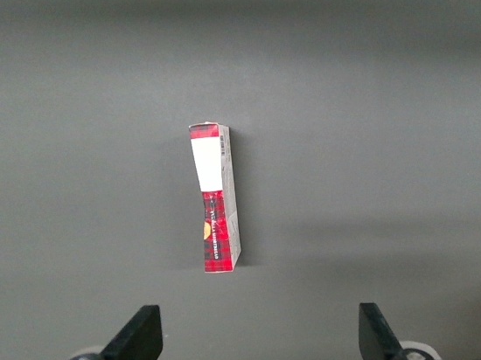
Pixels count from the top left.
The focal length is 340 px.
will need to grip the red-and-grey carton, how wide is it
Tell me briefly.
The real-world width of the red-and-grey carton is close to 4.9 cm.
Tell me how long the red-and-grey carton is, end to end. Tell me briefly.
The true length of the red-and-grey carton, not its pixel size, is 21.7 cm.
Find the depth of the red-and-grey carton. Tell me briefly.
Seen from the camera, the red-and-grey carton lies at a depth of 46.9 cm.
